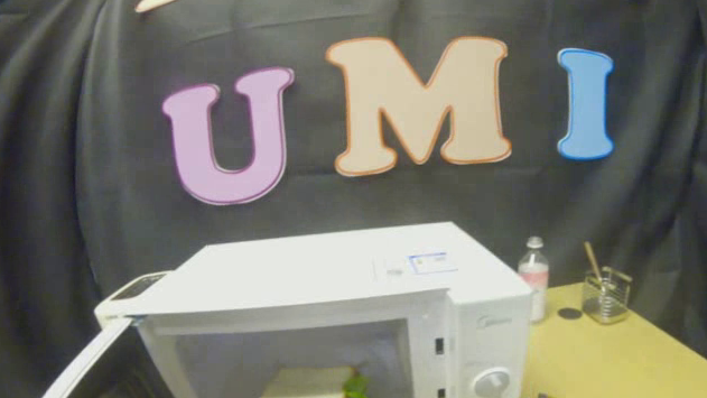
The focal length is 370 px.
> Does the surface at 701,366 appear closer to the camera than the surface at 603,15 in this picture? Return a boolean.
true
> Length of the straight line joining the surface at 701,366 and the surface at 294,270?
Around 68 cm.
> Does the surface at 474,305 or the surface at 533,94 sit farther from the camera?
Looks like the surface at 533,94.
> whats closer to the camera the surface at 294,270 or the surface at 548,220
The surface at 294,270 is nearer the lens.
